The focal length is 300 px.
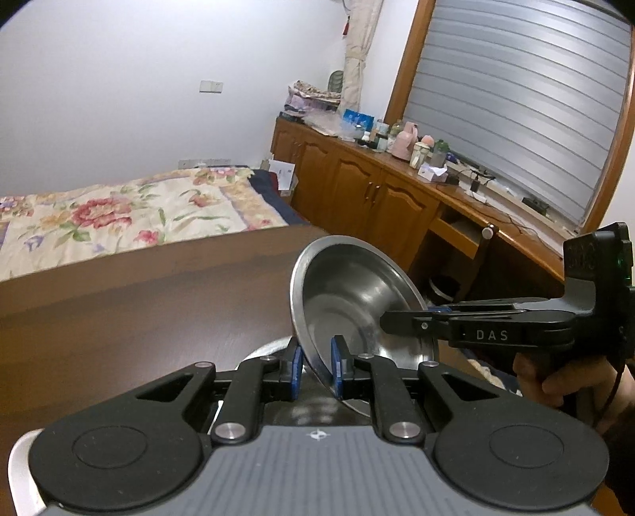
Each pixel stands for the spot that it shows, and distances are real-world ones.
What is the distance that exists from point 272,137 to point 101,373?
2.342m

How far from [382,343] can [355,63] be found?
7.333 ft

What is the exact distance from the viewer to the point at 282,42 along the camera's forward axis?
5.561ft

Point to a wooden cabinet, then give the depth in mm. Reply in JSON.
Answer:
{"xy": [357, 178], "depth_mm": 1592}

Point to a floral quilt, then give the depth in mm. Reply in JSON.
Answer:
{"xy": [131, 214], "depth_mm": 919}

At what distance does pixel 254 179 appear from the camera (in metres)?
1.384

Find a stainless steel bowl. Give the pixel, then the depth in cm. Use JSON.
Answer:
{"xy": [357, 310], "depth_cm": 21.7}

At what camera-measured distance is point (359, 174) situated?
1574 mm

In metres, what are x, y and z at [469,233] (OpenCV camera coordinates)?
(0.674, -0.199, 1.228)

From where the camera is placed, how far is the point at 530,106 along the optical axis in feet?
3.647

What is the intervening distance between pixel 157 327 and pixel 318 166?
1.738 meters

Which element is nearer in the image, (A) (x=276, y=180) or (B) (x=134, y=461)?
(B) (x=134, y=461)

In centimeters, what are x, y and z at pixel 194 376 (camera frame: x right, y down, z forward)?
(-4.2, 3.3, 8.8)

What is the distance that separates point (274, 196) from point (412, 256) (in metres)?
0.727

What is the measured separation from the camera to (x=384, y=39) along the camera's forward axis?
5.255 ft

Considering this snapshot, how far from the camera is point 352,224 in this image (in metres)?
1.699

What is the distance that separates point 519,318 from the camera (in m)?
0.160

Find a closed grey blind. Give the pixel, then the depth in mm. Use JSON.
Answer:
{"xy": [524, 99], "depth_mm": 1122}

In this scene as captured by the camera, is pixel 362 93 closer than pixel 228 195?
No

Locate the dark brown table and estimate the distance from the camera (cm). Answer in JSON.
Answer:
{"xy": [139, 318], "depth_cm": 28.4}

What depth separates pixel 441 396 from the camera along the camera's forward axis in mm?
74

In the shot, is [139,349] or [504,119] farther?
[504,119]
